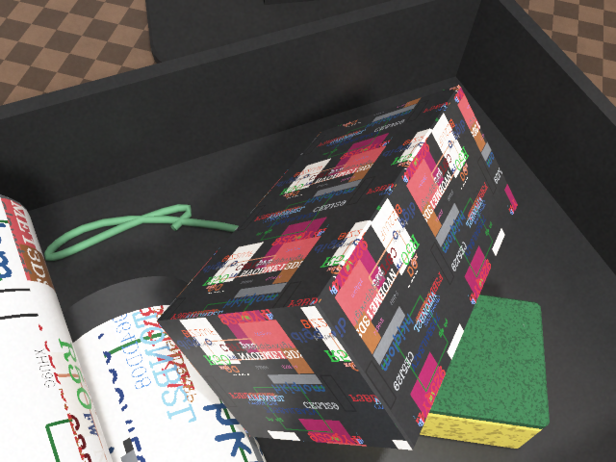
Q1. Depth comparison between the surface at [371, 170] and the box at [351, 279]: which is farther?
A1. My answer is the surface at [371, 170].

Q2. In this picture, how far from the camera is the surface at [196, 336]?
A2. 22.1 centimetres.

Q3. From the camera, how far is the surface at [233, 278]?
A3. It's roughly 22.2 centimetres from the lens.

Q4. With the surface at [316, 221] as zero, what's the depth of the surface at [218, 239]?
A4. Around 13.9 centimetres, I think.

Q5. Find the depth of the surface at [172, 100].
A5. 34.7 centimetres.

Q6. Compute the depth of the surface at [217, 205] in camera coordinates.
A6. That's 37.6 centimetres.

